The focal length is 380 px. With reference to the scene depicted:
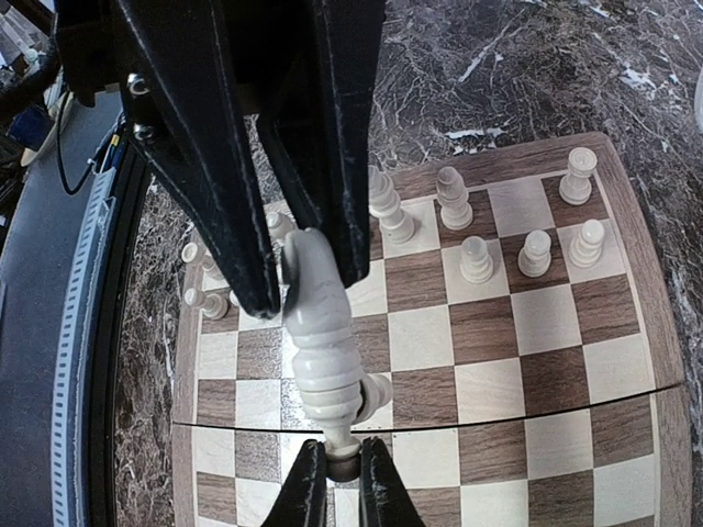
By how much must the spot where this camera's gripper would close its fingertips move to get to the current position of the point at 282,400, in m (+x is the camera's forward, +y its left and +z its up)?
(0.097, 0.031, -0.021)

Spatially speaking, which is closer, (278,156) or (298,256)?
(298,256)

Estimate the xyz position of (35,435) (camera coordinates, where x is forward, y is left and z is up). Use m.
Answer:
(0.308, 0.357, -0.200)

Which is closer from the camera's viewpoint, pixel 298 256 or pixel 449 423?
pixel 298 256

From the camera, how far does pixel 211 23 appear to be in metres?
0.061

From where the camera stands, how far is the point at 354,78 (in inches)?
3.11

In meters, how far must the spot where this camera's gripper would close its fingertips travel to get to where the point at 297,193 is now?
0.074

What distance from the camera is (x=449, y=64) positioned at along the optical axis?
0.263m

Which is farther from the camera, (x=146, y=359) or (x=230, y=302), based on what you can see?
(x=146, y=359)

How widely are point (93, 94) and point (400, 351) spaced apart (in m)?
0.167

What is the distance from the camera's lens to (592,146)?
17.2cm

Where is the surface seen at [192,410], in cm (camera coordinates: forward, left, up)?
(21.1, 9.2, -9.1)

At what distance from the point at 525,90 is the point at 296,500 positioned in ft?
0.907

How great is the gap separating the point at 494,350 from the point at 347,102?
13.1cm

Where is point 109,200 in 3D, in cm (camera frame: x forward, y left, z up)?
(38.1, 27.2, 7.5)

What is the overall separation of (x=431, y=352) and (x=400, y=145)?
149 mm

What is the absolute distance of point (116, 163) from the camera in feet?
1.352

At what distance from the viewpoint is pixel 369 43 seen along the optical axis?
0.080 m

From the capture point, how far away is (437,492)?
14.6cm

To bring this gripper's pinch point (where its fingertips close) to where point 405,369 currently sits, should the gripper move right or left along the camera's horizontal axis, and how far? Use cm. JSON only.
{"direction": "right", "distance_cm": 3.0}

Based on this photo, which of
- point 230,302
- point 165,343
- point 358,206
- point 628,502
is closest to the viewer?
point 358,206

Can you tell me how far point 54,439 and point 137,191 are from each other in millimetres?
290

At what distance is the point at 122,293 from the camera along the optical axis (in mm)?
317

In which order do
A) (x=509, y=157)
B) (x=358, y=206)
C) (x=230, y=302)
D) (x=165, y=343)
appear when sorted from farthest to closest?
(x=165, y=343), (x=230, y=302), (x=509, y=157), (x=358, y=206)

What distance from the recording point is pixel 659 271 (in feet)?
0.451

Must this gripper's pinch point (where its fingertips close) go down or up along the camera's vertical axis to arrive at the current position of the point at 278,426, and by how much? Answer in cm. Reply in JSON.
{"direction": "down", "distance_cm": 3.4}

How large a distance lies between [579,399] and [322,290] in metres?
0.133
